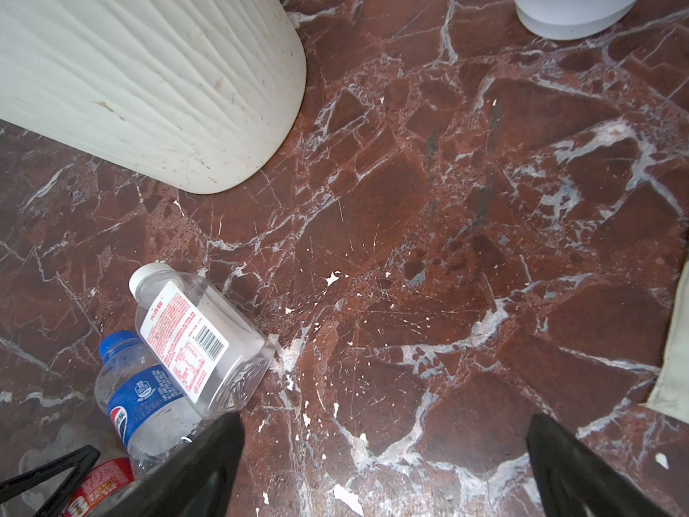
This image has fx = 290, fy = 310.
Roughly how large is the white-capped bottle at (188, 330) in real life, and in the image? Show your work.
True span ≈ 16.0 cm
Edge pixels: (132, 274), (252, 394)
Span in pixels = sqrt((252 - 132)^2 + (394 - 274)^2) = 170 px
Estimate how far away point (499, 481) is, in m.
0.190
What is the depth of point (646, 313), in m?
0.182
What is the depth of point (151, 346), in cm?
24.9
